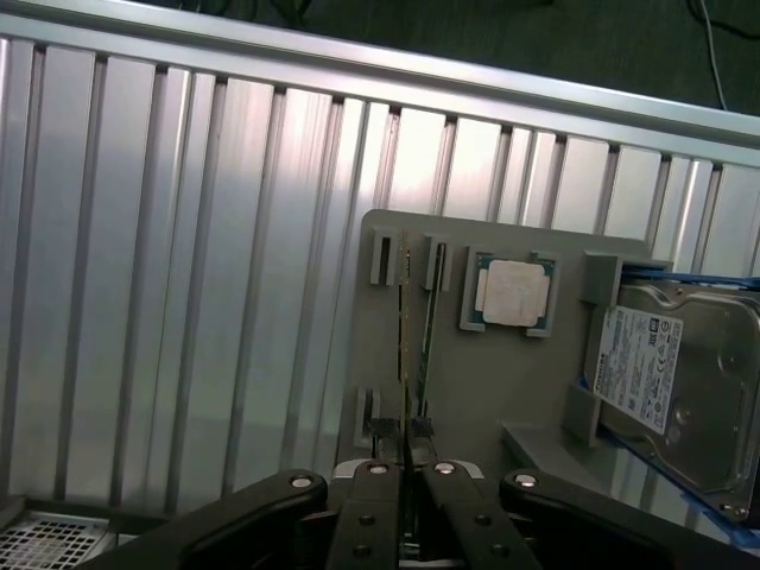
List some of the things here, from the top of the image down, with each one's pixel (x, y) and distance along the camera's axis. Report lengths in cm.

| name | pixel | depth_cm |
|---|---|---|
| gray plastic holder | [386, 240] | 30.7 |
| gray plastic holder | [434, 241] | 30.4 |
| gray plastic holder | [602, 271] | 30.8 |
| gray plastic holder | [368, 400] | 32.4 |
| gray plastic holder | [582, 409] | 31.5 |
| silver hard drive | [705, 439] | 21.4 |
| white perforated tray | [39, 540] | 30.5 |

